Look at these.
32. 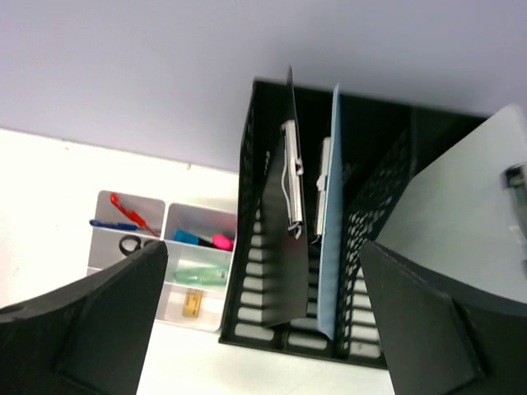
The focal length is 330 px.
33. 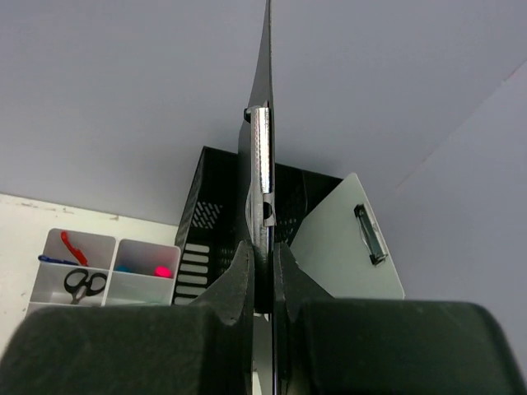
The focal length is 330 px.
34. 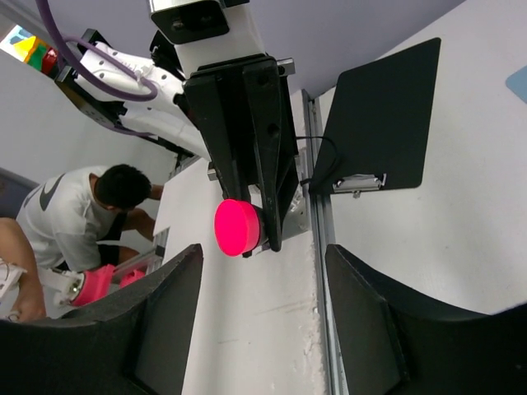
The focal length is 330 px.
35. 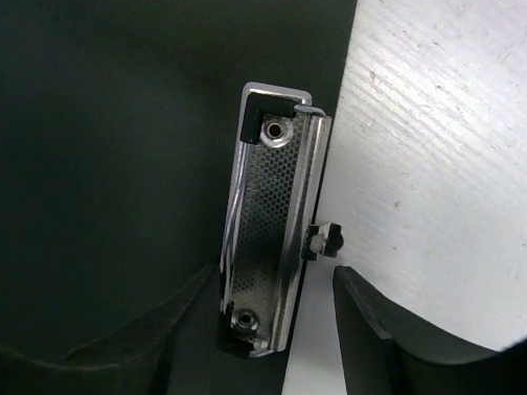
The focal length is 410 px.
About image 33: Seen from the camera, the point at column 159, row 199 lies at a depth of 62.8 centimeters.
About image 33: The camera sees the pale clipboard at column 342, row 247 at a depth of 52.1 centimeters.
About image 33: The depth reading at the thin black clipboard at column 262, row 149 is 12.9 centimeters.
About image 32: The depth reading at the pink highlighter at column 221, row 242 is 43.3 centimeters.
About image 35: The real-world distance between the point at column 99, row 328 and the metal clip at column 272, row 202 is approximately 8.7 centimeters.
